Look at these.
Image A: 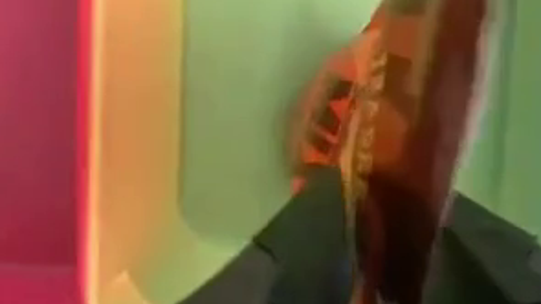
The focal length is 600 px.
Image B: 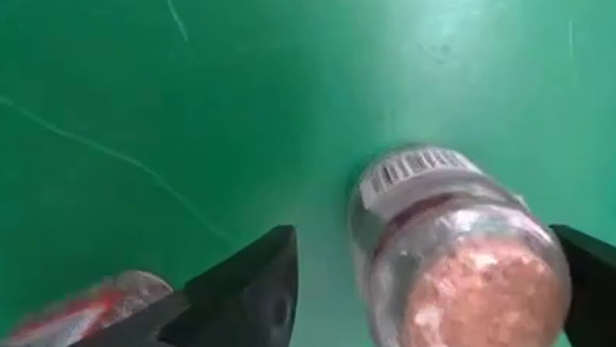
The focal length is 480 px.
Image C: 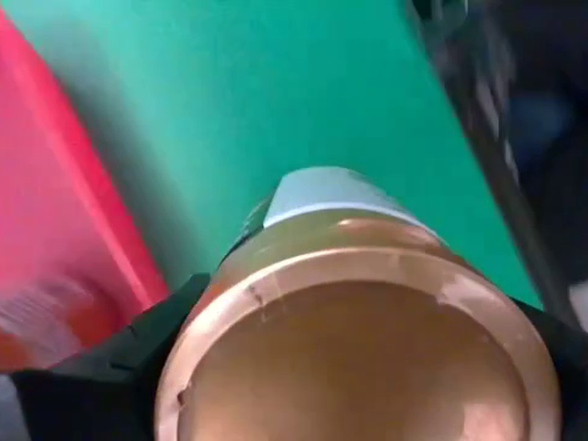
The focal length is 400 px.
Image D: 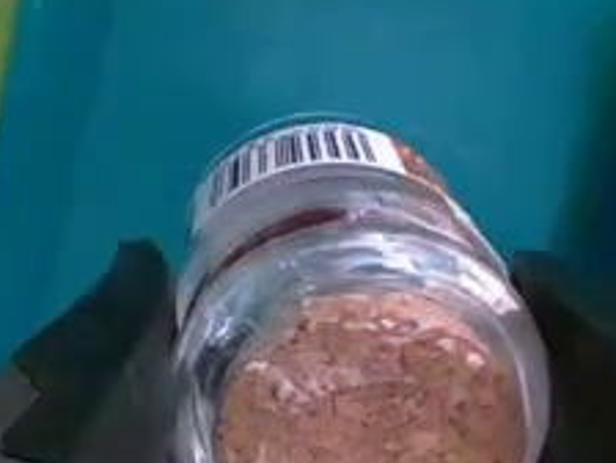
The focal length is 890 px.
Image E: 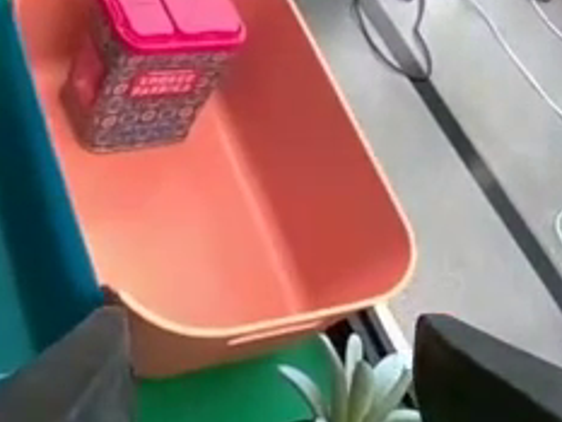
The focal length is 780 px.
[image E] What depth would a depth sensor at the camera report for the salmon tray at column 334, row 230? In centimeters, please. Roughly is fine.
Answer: Roughly 39 centimetres
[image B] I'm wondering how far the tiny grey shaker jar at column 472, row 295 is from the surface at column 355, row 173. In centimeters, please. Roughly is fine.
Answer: Roughly 5 centimetres
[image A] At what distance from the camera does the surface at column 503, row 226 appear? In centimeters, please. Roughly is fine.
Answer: Roughly 8 centimetres
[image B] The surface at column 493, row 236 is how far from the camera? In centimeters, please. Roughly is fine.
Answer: Roughly 8 centimetres
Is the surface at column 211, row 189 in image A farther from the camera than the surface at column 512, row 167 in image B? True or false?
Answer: True
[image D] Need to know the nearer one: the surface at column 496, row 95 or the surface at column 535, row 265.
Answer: The surface at column 535, row 265
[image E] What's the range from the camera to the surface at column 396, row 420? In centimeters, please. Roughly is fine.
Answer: Roughly 28 centimetres
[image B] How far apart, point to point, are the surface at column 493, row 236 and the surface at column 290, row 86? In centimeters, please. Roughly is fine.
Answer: Roughly 6 centimetres
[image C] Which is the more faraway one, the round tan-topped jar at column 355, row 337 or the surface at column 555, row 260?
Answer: The surface at column 555, row 260
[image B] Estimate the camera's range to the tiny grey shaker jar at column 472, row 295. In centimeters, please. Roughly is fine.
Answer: Roughly 8 centimetres
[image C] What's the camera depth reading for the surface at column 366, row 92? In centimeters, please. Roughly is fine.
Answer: Roughly 24 centimetres
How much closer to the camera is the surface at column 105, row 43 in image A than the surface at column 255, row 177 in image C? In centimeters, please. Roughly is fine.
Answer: 10 centimetres
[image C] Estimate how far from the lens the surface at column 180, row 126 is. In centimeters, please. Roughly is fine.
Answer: Roughly 22 centimetres
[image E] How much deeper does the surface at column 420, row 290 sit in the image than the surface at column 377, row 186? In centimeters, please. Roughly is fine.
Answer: Roughly 136 centimetres
